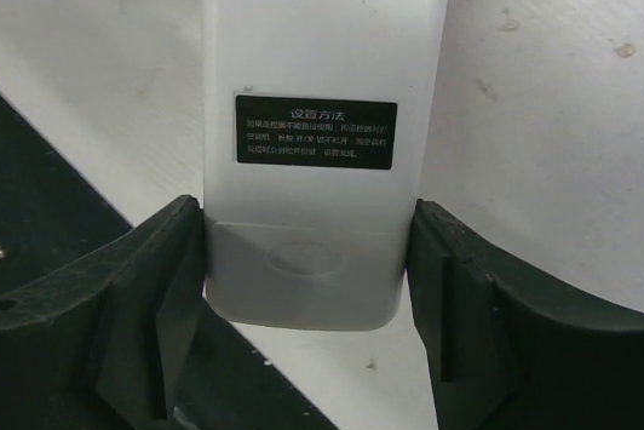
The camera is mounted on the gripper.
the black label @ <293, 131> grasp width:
0.016m.
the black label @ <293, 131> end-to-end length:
0.036m.
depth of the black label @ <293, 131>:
0.122m.
